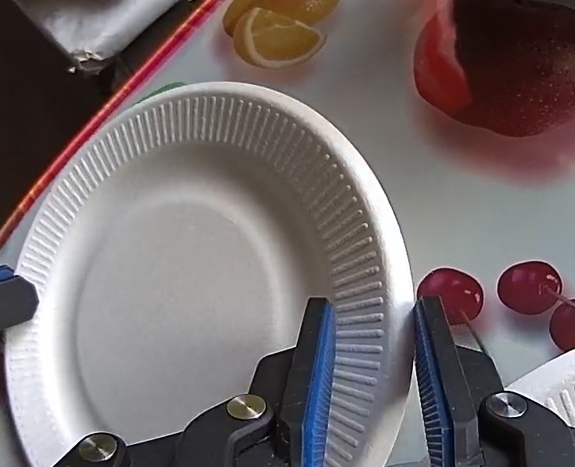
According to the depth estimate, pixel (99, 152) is 19 cm from the camera.
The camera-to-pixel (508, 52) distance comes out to 17 cm.
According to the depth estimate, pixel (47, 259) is 19 cm from the camera.
